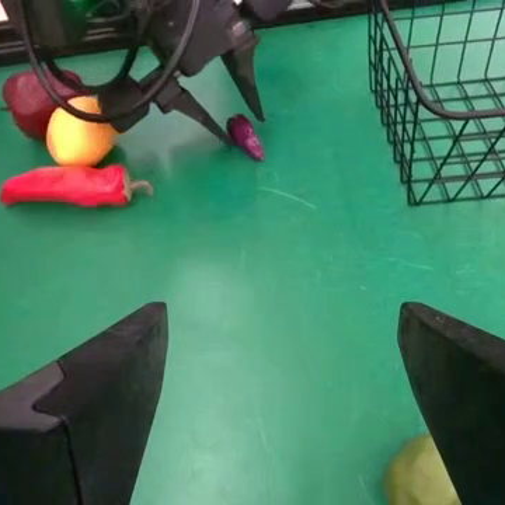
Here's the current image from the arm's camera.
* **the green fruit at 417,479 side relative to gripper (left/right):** right
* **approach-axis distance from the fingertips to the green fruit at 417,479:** 3.4in
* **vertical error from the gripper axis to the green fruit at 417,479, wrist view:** 5.6in down
